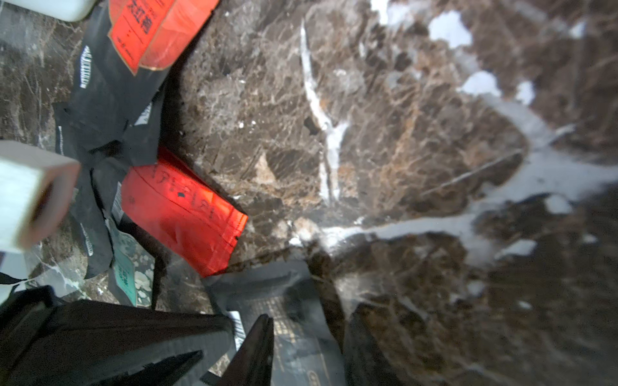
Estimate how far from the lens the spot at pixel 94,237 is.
21.5 cm.

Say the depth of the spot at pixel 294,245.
10.8 cm.

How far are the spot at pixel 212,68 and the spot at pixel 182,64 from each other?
2.7 cm.

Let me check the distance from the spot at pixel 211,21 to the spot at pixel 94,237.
22.6 cm.

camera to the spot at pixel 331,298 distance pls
10.1 cm.

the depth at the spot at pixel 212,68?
12.1 cm.

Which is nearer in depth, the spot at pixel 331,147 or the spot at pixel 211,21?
The spot at pixel 331,147.

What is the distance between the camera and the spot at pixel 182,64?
13.2 cm.

